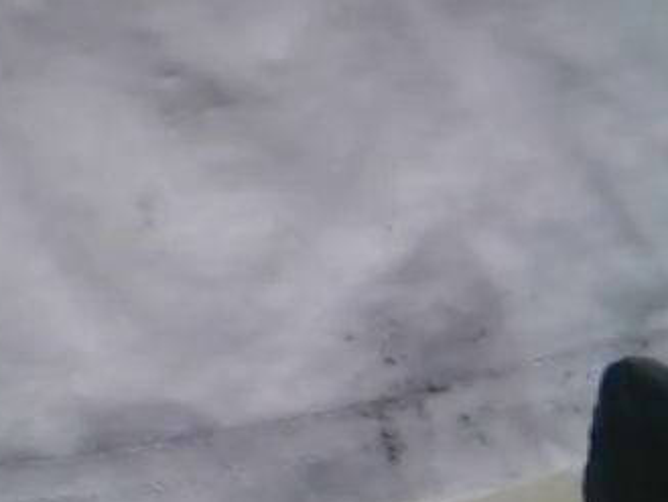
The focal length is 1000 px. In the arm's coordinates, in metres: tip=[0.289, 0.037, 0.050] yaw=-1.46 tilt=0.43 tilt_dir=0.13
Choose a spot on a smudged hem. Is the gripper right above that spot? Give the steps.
Smudged hem: pixel (155, 482)
Going straight down, the gripper lands at: (187, 346)
Gap right in the picture ≈ -0.006 m
Gap up in the picture ≈ -0.026 m
Picture right, in the arm's axes = (cos(yaw), sin(yaw)) = (cos(-1.46), sin(-1.46)) = (0.111, -0.994)
Picture up, in the arm's axes = (-sin(yaw), cos(yaw)) = (0.994, 0.111)
Move = gap right × picture right + gap up × picture up = -0.006 × (0.111, -0.994) + (-0.026) × (0.994, 0.111) = (-0.027, 0.003) m
Goal = tip + move = (0.289, 0.037) + (-0.027, 0.003) = (0.262, 0.040) m
Length of the move = √((-0.027)² + 0.003²) = 0.027 m
Lined up (within 0.02 m)? 0.027 ≥ 0.02, so no
